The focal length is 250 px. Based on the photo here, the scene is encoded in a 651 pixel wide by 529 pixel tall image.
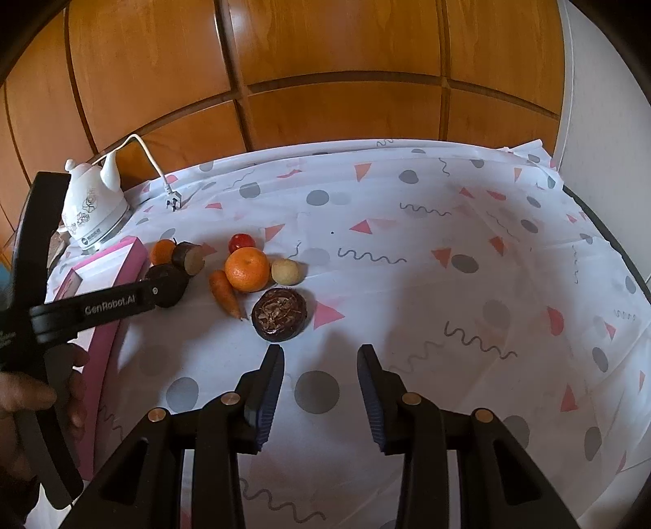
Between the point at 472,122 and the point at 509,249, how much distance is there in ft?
1.098

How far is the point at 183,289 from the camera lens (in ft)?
0.729

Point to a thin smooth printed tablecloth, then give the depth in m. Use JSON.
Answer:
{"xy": [448, 264], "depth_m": 0.225}

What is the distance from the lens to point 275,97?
1.140 ft

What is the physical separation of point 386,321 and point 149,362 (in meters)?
0.207

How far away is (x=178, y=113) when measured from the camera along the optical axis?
33.7 centimetres

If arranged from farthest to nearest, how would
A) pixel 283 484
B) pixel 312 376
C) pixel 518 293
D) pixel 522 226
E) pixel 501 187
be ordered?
pixel 501 187 → pixel 522 226 → pixel 518 293 → pixel 312 376 → pixel 283 484

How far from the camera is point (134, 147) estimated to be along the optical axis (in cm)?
35.9

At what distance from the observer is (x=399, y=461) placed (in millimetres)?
116

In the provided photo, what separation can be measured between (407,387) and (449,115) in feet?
1.617

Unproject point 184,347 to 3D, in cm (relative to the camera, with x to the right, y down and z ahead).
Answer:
(-11.5, 5.4, 18.5)

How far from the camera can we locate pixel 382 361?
167 millimetres

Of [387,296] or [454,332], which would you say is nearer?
[454,332]

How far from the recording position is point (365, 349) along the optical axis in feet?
0.366

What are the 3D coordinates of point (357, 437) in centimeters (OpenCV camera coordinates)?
(2.2, 9.4, 13.2)

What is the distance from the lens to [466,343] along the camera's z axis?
0.548 feet

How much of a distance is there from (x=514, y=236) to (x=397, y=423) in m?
0.301

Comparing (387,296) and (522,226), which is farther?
(522,226)
